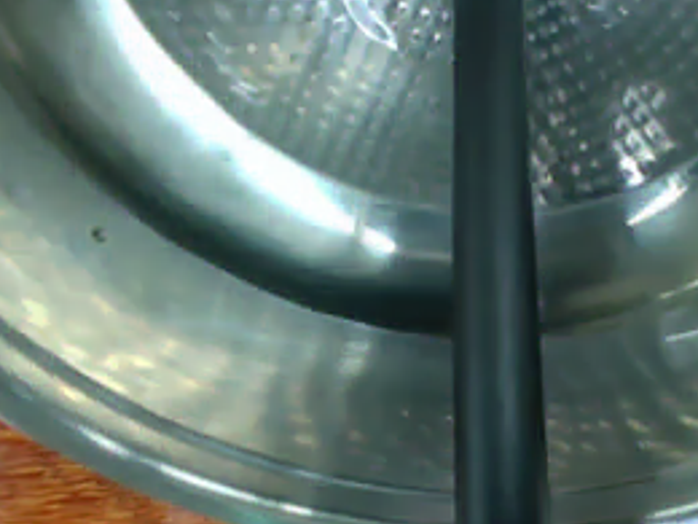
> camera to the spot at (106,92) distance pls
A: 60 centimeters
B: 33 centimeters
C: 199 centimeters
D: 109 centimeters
B
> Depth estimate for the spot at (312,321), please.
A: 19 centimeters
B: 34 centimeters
B
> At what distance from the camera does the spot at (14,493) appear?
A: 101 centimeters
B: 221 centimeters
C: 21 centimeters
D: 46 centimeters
D
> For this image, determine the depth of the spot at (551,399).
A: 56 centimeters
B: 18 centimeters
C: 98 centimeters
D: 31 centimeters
D
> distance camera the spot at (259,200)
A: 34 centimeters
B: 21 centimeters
A
